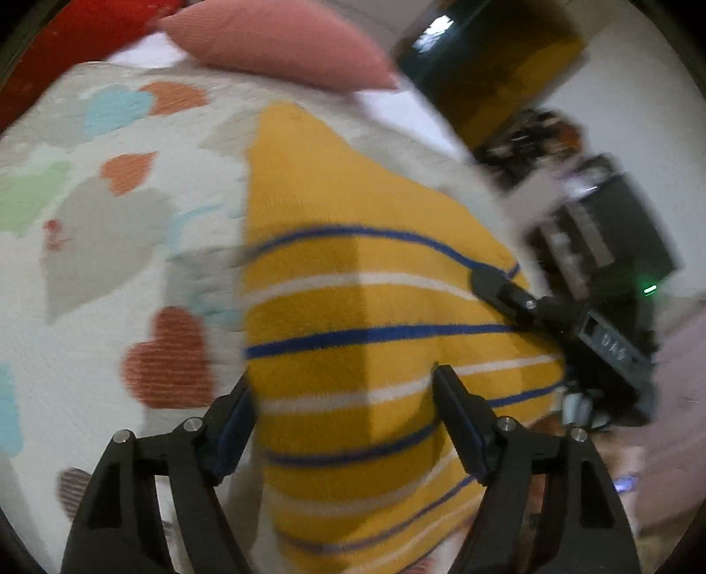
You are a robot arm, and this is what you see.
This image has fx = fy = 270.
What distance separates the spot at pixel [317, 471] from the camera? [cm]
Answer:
8.7
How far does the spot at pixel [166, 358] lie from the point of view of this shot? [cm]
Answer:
12.1
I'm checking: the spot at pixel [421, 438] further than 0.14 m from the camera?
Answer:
no
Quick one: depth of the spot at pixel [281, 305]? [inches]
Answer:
4.2
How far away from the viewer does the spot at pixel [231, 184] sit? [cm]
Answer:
19.9
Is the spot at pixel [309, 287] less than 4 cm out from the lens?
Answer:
no
